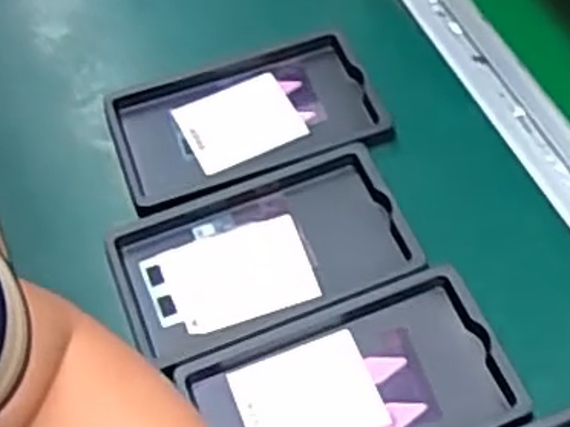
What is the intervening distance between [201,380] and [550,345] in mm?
209

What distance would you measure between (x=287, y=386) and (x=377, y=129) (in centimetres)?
16.5

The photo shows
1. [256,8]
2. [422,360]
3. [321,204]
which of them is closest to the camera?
[422,360]

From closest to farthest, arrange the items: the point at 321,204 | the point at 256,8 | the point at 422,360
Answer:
the point at 422,360
the point at 321,204
the point at 256,8

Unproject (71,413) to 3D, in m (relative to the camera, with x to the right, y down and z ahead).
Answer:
(-0.087, 0.082, 0.386)

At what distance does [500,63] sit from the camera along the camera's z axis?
600 mm

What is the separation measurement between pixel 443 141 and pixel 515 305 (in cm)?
11.3

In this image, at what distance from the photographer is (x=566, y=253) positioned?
0.551 meters

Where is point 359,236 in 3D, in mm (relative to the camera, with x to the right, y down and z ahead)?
(42, 13, 526)

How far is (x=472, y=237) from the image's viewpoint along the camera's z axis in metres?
0.586

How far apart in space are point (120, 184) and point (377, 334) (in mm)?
181

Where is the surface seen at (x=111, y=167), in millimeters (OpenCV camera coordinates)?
(-105, -28, 569)

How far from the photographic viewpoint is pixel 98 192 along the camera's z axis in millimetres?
567

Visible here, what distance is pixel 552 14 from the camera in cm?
65.6

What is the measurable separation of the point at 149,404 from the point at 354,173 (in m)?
0.209

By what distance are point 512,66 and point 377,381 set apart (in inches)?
9.27

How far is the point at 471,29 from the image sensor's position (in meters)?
0.619

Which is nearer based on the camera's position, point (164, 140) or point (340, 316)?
point (340, 316)

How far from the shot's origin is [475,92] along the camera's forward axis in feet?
1.932

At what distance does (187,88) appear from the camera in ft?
1.922

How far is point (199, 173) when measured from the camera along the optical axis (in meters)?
0.561

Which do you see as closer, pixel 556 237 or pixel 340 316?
pixel 340 316

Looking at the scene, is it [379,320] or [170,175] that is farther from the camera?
[170,175]
